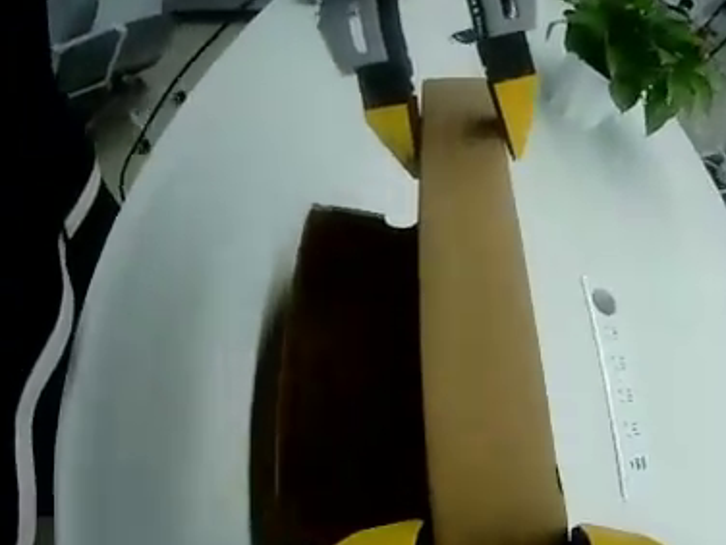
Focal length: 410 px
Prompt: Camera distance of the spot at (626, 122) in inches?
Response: 31.9 inches

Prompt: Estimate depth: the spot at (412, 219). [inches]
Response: 18.6 inches

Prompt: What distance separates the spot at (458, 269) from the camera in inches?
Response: 6.0 inches

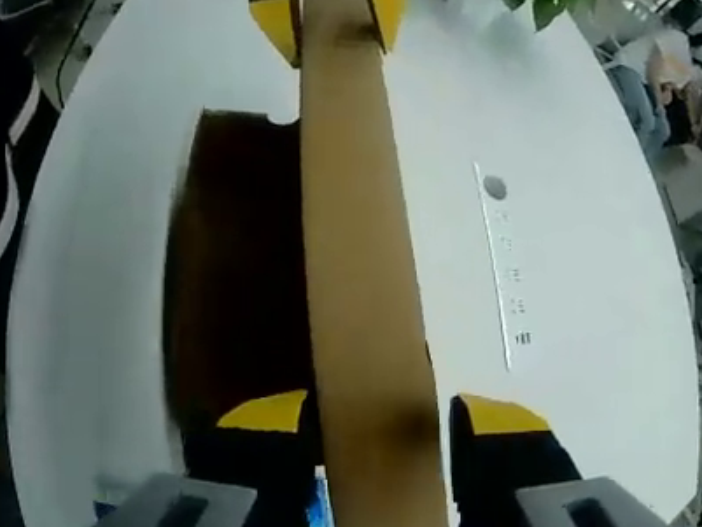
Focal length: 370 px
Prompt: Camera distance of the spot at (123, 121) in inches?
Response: 14.4 inches

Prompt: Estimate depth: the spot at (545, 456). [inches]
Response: 2.8 inches

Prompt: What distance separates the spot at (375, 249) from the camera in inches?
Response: 5.5 inches

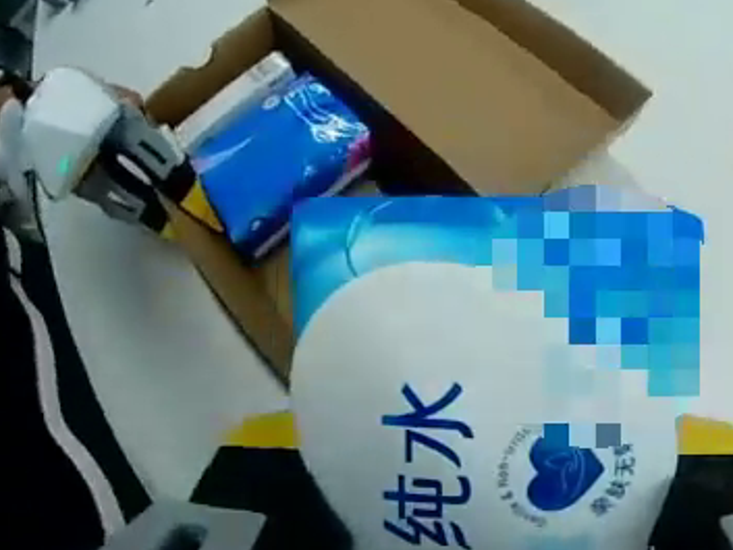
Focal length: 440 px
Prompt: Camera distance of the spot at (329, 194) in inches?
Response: 13.4 inches

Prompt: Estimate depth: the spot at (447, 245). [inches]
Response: 3.4 inches

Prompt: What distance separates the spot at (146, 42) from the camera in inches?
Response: 19.8 inches

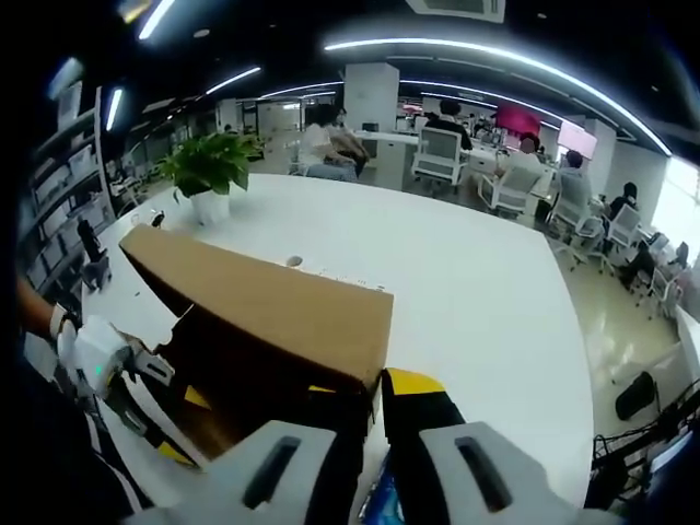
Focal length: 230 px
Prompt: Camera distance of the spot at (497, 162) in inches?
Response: 85.7 inches

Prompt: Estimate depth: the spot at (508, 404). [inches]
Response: 10.1 inches

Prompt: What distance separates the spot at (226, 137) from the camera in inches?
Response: 21.2 inches

